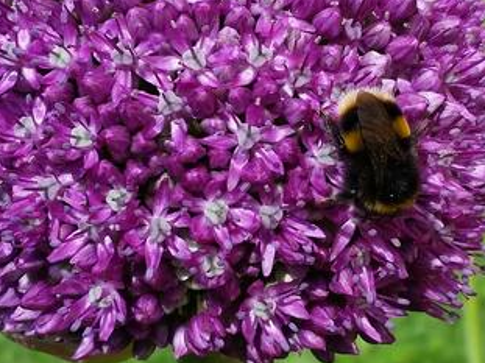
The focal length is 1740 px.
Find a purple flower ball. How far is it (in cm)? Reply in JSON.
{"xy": [186, 89], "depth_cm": 25.2}
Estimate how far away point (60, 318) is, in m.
0.26
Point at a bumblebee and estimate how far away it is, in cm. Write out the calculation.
Location: (376, 151)
Opposite edges: (361, 89), (392, 214)
Size in pixels = sqrt((392 - 361)^2 + (214 - 89)^2) = 129 px
Real size ≈ 1.9 cm
Depth = focal length * real size / size in pixels = 1740 * 1.9 / 129 = 25.6 cm
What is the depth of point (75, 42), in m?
0.26
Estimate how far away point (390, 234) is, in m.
0.26
